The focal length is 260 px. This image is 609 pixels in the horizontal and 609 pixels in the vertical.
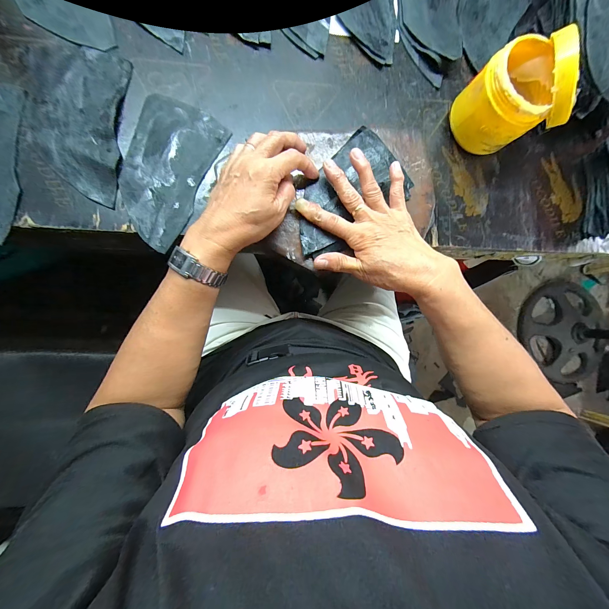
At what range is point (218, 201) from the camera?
26.5 centimetres

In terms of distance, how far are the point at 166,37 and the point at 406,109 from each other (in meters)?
0.31

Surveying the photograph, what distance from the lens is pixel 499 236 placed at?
375mm

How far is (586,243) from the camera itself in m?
0.40

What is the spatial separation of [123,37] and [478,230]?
1.654 ft

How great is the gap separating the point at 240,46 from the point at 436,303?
1.283ft

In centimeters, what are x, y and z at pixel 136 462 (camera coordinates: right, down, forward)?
(-12.9, 12.1, 19.8)

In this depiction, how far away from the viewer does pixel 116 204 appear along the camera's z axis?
0.29 metres

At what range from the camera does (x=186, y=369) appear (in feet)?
0.90

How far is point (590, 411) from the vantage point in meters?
1.21

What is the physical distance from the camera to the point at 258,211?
0.26m

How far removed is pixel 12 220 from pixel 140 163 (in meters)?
0.14

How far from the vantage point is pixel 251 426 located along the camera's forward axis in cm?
19.2

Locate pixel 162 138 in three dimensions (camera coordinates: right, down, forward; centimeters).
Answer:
(-16.5, -19.4, 30.1)

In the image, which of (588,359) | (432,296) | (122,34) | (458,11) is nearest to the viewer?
(432,296)

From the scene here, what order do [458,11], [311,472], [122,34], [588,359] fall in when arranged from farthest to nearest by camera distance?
1. [588,359]
2. [458,11]
3. [122,34]
4. [311,472]

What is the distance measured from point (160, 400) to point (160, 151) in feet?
0.91

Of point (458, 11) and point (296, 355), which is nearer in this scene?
point (296, 355)

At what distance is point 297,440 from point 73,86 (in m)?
0.43

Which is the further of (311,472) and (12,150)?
(12,150)

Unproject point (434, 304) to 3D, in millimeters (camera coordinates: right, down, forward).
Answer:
(135, 0, 269)

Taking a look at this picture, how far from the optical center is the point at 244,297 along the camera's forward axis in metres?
0.46

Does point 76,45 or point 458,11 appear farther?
point 458,11
